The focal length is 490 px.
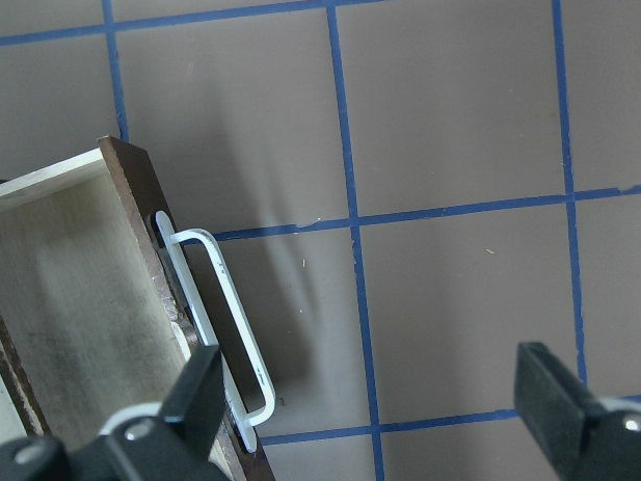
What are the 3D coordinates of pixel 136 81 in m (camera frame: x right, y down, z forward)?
(-0.196, -0.169, 0.521)

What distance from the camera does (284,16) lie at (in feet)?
1.679

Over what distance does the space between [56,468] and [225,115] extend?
0.466 m

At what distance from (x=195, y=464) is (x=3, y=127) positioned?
0.569 meters

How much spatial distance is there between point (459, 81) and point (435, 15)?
7.4 cm

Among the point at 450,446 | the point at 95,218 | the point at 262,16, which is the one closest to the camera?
the point at 95,218

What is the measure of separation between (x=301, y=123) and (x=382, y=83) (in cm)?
9.6

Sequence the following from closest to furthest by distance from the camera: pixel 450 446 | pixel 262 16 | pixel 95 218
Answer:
1. pixel 95 218
2. pixel 262 16
3. pixel 450 446

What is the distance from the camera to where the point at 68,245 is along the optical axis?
41.5cm

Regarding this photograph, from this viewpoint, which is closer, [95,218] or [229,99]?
[95,218]

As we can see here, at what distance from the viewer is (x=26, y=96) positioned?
0.524 meters

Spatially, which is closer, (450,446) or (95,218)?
(95,218)

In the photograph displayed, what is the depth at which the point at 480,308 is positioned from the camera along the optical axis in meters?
0.534

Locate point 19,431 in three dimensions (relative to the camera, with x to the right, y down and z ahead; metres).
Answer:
(-0.203, 0.129, 0.333)

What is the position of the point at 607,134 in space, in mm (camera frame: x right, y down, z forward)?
(309, -114, 515)

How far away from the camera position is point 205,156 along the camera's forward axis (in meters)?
0.527

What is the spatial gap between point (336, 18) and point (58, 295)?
380 mm

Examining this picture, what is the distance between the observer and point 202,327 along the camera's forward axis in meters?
0.377

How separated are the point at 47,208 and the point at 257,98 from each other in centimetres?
23.1

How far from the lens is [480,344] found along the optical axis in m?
0.537

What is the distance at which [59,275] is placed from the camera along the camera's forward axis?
0.417 metres

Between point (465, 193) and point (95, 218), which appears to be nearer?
point (95, 218)

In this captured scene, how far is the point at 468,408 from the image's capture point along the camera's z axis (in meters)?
0.544
